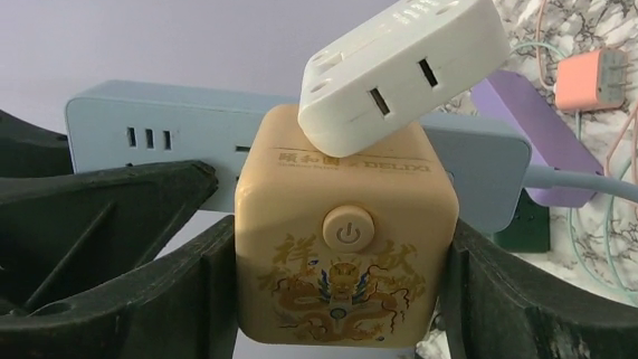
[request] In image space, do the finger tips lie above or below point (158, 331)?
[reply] Above.
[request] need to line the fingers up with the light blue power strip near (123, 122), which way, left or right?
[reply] Left.
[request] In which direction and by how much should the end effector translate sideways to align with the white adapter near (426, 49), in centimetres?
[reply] Right by 2.1 cm.
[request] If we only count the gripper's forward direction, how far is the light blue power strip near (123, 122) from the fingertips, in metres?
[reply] 0.032 m.
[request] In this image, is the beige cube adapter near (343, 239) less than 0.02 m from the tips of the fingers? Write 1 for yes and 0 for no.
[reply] 0
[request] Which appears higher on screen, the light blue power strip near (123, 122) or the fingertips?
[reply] The light blue power strip near (123, 122).
